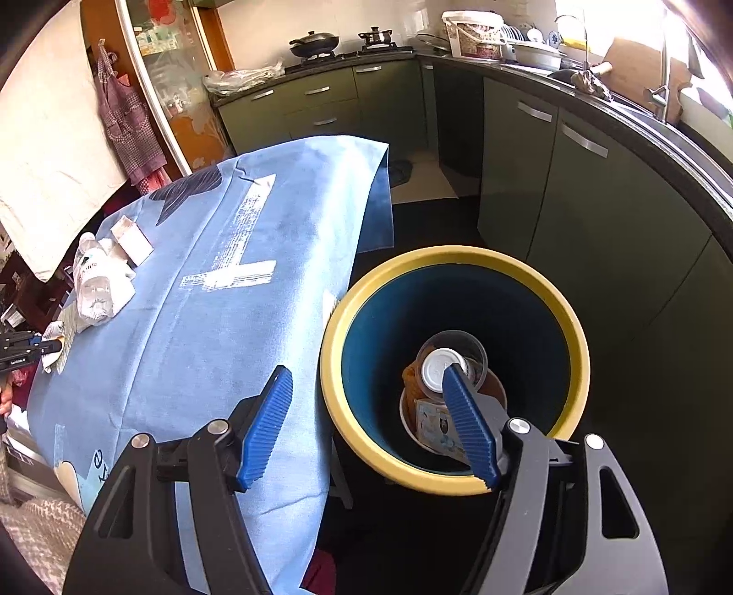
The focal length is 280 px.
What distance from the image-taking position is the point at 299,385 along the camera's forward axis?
0.614 ft

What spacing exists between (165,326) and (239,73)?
179.2 centimetres

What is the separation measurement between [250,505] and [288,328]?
12.5 centimetres

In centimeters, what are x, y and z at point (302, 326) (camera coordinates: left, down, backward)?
(4.5, 1.8, -20.7)

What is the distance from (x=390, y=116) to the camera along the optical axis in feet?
4.823

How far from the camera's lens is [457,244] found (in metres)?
1.167

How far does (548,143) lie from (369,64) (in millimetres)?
1311

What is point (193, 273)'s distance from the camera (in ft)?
0.868

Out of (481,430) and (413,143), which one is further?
(413,143)

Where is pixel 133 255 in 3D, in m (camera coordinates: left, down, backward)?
(0.326, -0.066, -0.301)

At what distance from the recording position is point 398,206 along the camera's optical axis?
1433 millimetres

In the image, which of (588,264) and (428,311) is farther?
(588,264)

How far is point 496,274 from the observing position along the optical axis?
10.53 inches

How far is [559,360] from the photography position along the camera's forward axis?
212mm

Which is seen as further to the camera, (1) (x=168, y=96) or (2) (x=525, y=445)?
(1) (x=168, y=96)

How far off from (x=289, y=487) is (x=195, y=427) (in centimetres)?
7.8

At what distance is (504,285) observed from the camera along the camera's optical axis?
0.874ft

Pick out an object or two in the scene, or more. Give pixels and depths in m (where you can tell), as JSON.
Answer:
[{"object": "yellow-rimmed bin", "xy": [458, 261], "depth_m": 0.279}, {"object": "clear cup", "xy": [451, 361]}]
